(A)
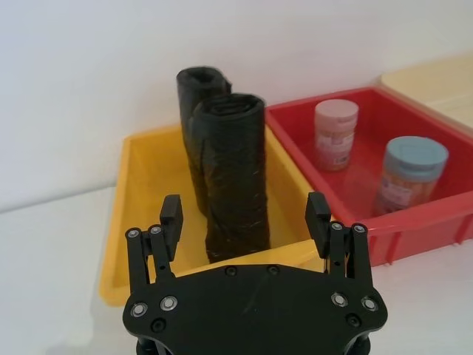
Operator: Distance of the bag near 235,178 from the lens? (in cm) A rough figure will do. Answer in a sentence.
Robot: Seen from the camera, the bag near 235,178 lies at a depth of 21 centimetres.
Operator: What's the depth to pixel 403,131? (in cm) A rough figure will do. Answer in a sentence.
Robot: The distance between the camera and pixel 403,131 comes out to 39 centimetres.
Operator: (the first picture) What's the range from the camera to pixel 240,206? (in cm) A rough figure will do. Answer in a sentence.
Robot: The z-distance from the camera to pixel 240,206 is 23 centimetres.
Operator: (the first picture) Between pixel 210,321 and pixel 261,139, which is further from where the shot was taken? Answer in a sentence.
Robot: Looking at pixel 261,139 and pixel 210,321, the one further back is pixel 261,139.
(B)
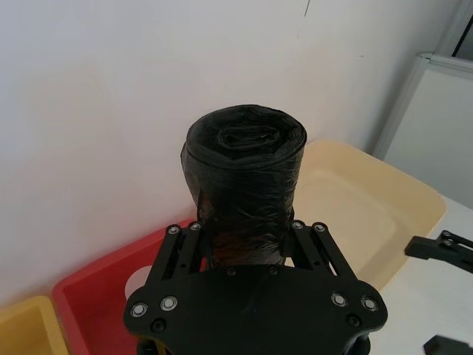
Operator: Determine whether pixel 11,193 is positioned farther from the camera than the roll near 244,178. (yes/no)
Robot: yes
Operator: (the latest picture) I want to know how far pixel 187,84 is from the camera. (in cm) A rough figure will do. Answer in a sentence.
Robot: Looking through the camera, pixel 187,84 is about 31 centimetres away.
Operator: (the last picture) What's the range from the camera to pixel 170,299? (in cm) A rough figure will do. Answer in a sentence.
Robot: The camera is separated from pixel 170,299 by 10 centimetres.
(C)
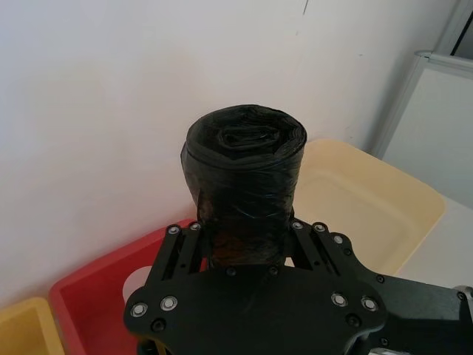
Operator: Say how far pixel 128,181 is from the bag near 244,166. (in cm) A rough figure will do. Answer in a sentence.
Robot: The vector from pixel 128,181 to the bag near 244,166 has a length of 24 centimetres.
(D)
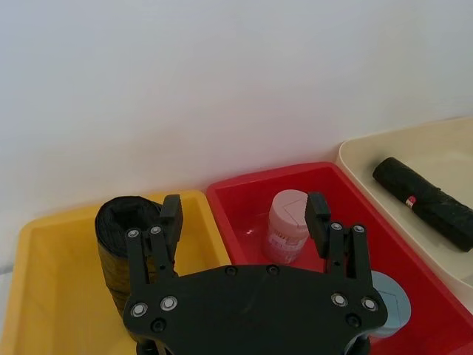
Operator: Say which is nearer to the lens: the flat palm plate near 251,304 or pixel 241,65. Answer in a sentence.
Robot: When the flat palm plate near 251,304 and pixel 241,65 are compared by distance to the camera, the closer is the flat palm plate near 251,304.
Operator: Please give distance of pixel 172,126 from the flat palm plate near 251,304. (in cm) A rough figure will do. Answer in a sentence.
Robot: The distance from pixel 172,126 to the flat palm plate near 251,304 is 19 centimetres.
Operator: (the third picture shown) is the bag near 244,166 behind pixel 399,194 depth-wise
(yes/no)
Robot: no
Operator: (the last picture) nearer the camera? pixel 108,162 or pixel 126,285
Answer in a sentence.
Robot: Between pixel 108,162 and pixel 126,285, the one closer to the camera is pixel 126,285.
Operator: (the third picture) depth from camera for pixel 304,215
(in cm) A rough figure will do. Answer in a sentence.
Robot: The distance between the camera and pixel 304,215 comes out to 56 centimetres.
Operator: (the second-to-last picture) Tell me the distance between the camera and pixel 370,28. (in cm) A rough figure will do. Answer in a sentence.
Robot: Along the camera's viewing axis, pixel 370,28 is 53 centimetres out.
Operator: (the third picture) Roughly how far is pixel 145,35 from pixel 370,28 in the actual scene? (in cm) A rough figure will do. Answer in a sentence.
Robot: Measured in 3D, the distance from pixel 145,35 to pixel 370,28 is 46 centimetres.
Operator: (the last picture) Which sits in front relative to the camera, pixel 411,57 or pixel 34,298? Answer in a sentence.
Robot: Of pixel 34,298 and pixel 411,57, the one nearer the lens is pixel 34,298.
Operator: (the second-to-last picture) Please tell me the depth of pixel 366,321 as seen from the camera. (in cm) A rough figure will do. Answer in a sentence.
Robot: Pixel 366,321 sits 9 centimetres from the camera.
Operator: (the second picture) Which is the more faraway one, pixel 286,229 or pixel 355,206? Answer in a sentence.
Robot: Between pixel 286,229 and pixel 355,206, the more distant from the lens is pixel 355,206.
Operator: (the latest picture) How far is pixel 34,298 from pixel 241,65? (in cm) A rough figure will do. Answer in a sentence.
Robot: The distance of pixel 34,298 from pixel 241,65 is about 27 centimetres.
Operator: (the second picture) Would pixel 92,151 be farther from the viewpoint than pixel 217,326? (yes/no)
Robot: yes
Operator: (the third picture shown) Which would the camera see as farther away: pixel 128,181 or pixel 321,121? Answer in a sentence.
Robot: Comparing pixel 128,181 with pixel 321,121, the object at greater depth is pixel 321,121.
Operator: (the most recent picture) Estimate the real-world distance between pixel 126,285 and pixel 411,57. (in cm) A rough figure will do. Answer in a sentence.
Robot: A string stretched from pixel 126,285 to pixel 411,57 would measure 42 centimetres.
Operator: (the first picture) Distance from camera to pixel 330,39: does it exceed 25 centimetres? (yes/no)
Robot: yes
